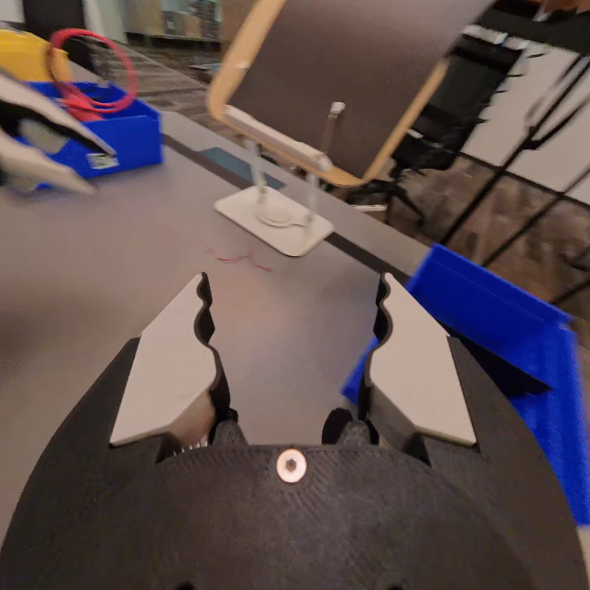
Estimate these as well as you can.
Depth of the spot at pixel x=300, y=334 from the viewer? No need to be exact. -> Close to 37 cm.
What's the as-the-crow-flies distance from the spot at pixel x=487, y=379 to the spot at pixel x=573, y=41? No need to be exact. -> That's roughly 167 cm.
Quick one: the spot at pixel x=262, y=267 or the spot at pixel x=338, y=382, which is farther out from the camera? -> The spot at pixel x=262, y=267 is the more distant one.
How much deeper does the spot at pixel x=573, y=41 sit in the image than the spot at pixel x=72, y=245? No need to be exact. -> My estimate is 56 cm.
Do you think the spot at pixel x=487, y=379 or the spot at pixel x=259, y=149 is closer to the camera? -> The closer one is the spot at pixel x=487, y=379.
